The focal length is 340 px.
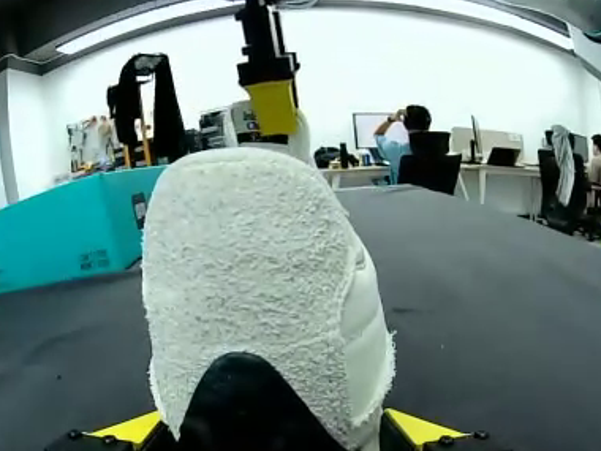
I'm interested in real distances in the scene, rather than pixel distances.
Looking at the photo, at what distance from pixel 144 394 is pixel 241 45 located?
11.267 feet

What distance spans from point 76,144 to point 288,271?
3.882 metres

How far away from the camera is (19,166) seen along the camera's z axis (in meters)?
2.458

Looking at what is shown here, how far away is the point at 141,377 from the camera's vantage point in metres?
0.172

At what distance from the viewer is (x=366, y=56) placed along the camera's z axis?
9.945 ft

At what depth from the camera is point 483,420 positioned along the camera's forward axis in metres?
0.116

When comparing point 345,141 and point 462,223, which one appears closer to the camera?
point 462,223

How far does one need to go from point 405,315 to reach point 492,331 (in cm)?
6.4

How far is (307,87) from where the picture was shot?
3.063 m

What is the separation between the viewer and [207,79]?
118.03 inches

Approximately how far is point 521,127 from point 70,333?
4.296m

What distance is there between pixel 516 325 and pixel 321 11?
3571mm

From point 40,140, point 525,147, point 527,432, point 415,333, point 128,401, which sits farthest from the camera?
point 525,147

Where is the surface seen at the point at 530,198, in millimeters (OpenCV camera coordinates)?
(2839, -473, 3442)

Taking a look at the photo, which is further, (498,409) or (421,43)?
(421,43)

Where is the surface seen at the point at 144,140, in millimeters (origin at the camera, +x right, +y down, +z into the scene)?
(-1217, -730, 2421)

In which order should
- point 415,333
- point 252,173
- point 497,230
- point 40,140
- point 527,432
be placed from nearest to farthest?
point 252,173
point 527,432
point 415,333
point 497,230
point 40,140

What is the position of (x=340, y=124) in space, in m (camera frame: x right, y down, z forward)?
(0.393, -0.992, 3.139)

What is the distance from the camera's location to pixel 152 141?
248.4 cm

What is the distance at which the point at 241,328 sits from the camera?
0.247 ft

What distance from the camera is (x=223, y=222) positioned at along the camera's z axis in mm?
78

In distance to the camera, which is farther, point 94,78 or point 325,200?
point 94,78

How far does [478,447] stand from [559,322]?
0.193 metres
